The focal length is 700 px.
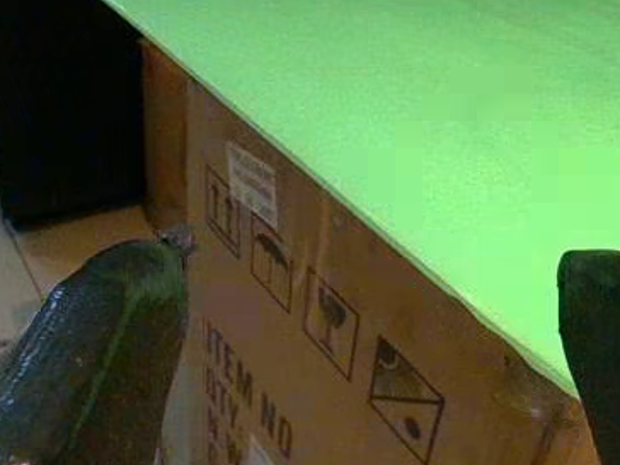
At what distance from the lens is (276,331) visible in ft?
1.475

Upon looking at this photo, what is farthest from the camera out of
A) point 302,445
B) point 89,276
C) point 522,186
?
point 302,445

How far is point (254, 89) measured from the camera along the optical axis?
240mm

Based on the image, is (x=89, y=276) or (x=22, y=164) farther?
(x=22, y=164)

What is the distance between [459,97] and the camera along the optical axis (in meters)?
0.247

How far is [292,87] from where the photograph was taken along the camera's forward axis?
0.244 metres

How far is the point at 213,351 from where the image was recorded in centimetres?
55.8

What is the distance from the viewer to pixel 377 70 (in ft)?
0.862

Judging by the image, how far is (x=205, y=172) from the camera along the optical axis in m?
0.482

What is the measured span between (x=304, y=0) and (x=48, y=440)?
0.989 ft

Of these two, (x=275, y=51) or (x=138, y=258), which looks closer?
(x=138, y=258)

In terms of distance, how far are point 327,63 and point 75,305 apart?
0.206 metres

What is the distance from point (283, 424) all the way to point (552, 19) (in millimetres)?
312

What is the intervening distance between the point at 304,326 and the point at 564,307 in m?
0.319

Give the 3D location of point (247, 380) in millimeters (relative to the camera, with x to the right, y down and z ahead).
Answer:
(-46, 109, 515)

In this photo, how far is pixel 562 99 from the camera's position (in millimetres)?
255

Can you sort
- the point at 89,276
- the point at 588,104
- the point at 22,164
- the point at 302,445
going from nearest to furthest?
the point at 89,276 → the point at 588,104 → the point at 302,445 → the point at 22,164

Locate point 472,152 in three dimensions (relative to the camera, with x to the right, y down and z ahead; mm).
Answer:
(51, -25, 214)

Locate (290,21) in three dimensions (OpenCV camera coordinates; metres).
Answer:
(-0.009, -0.094, 0.303)

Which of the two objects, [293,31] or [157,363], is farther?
[293,31]

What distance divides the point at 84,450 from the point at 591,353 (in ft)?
0.211

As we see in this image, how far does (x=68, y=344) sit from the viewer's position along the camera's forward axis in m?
0.069

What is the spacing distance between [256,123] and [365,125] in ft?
0.116
